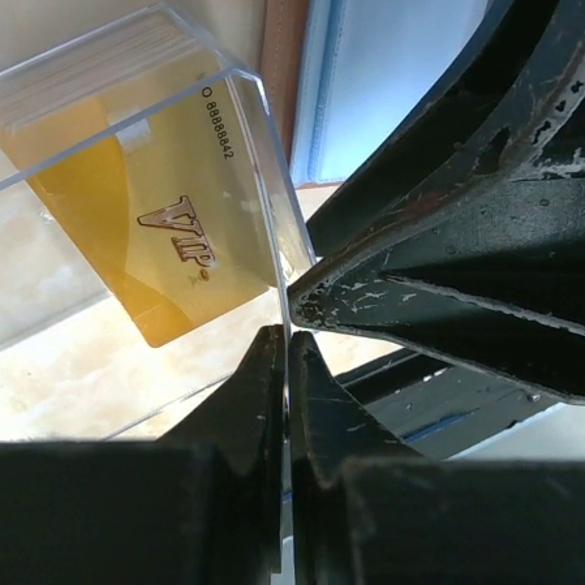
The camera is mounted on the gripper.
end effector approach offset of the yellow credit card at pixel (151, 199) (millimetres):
30
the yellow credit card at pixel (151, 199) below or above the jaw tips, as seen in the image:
above
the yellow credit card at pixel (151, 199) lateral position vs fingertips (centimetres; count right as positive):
-3.6
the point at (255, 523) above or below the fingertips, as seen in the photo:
below
